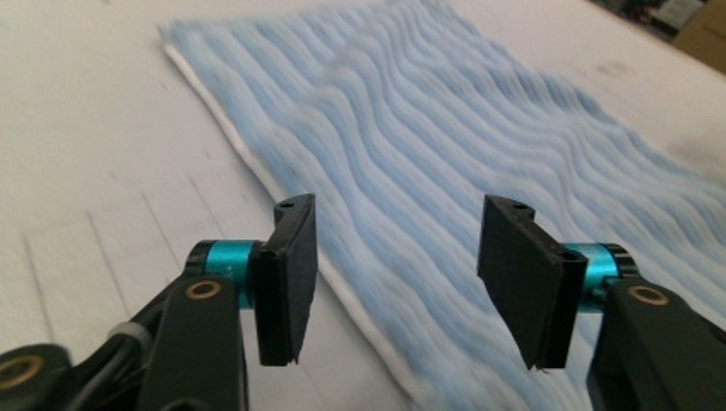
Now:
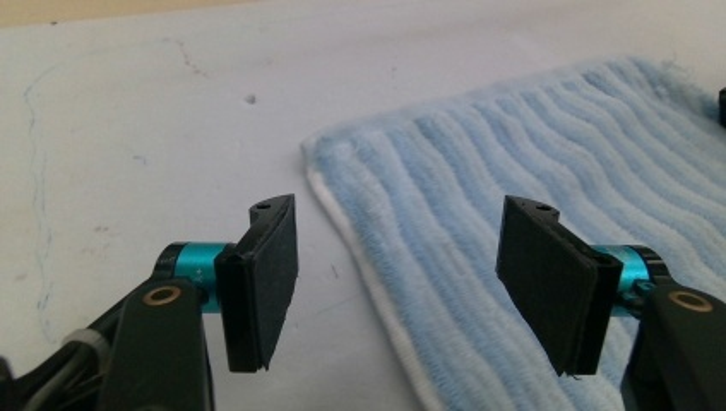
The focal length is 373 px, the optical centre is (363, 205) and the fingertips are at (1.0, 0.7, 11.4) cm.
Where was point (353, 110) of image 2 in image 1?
[200, 12]
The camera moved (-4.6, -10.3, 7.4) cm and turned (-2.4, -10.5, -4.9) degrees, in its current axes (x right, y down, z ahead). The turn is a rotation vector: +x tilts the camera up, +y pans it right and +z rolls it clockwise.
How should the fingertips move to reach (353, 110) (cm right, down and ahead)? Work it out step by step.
Match in image 1: (200, 12)
Lens distortion: small
Corrected for the turn = (200, 12) rotated by (2.4, 10.5, 4.9) degrees = (290, -7)
Disparity in y = -7 − 110 = -117 px
Pixels from centre = -7 − 205 = -212 px
Depth = (focal length × move down − pixels from centre × move ahead) / disparity = (373 × (-10.3) − (-212) × 7.4) / (-117) = (-3841.9 − (-1568.8)) / (-117) = -2273.1 / (-117) = 19.4 cm
Right of the camera = (x − centre x) × depth / focal length = (353 − 363) × 19.4 / 373 = -0.5 cm
Down from the camera = (y − centre y) × depth / focal length = (110 − 205) × 19.4 / 373 = -4.9 cm
From the fingertips = (right, down, depth) − fingertips = (-0.5, -4.9, 19.4) − (1.0, 0.7, 11.4) = (-1.5, -5.6, 8.0) cm
Between the fingers? no
